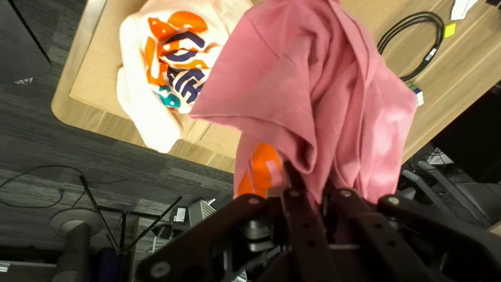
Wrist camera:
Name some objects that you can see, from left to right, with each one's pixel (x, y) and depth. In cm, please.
1. cardboard sheet: [94, 85], 40.6 cm
2. white paper: [180, 217], 219.4 cm
3. black coiled cable: [425, 17], 79.0 cm
4. yellow sticky note: [449, 29], 83.3 cm
5. black chair: [479, 204], 253.8 cm

